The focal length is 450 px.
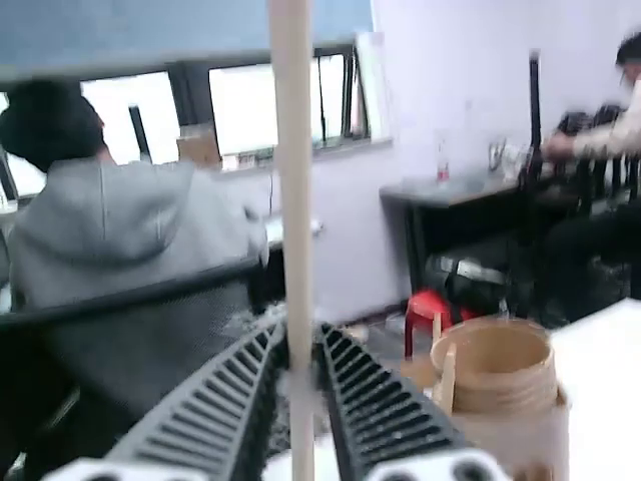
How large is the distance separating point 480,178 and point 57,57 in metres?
2.004

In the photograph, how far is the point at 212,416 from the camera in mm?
87

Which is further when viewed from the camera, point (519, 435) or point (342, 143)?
point (342, 143)

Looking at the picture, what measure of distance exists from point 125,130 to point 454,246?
1.701m

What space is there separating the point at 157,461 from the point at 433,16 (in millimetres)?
2691

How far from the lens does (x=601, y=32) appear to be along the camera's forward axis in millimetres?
2717

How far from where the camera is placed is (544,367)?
267 millimetres

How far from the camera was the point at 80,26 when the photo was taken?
6.507ft

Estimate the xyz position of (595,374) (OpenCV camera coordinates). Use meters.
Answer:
(0.278, 0.136, 0.445)

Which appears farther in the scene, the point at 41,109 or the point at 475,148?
the point at 475,148

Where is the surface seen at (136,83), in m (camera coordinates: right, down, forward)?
(-0.796, -0.694, 2.101)

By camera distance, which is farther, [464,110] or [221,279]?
[464,110]

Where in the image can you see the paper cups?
(495,372)

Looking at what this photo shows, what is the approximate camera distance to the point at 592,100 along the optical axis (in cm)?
278.4

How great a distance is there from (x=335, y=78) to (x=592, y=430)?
7.115 ft

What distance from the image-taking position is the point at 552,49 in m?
2.652

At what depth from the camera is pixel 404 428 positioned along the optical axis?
0.283 feet

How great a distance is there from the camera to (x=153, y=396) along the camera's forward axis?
73.0 centimetres
